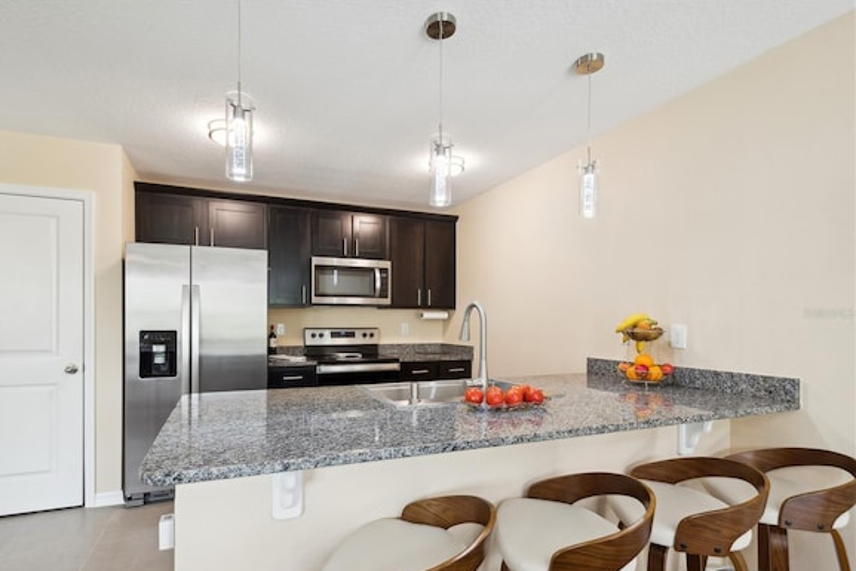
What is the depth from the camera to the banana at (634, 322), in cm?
216.5
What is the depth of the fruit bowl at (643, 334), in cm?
210.7
